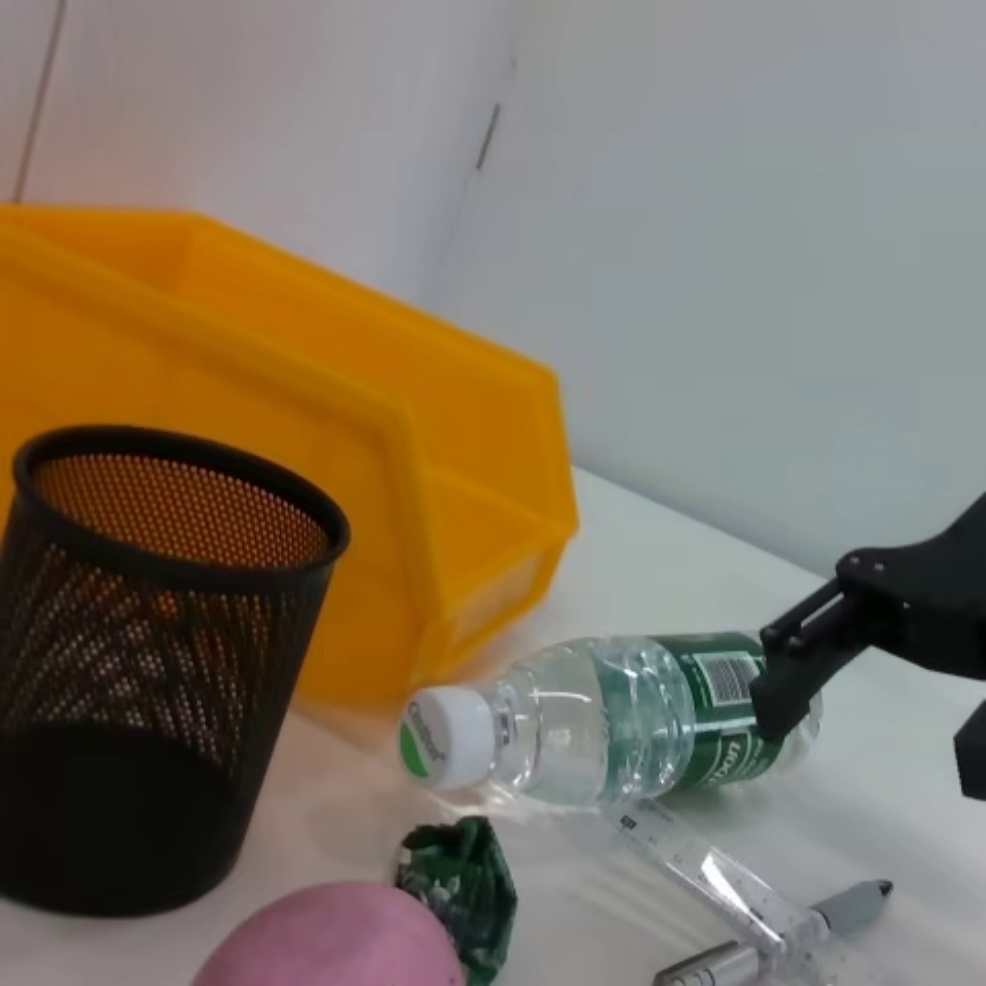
Q1. How wide does the cap at (448, 730) measure?
A1. That'd be about 1.2 inches.

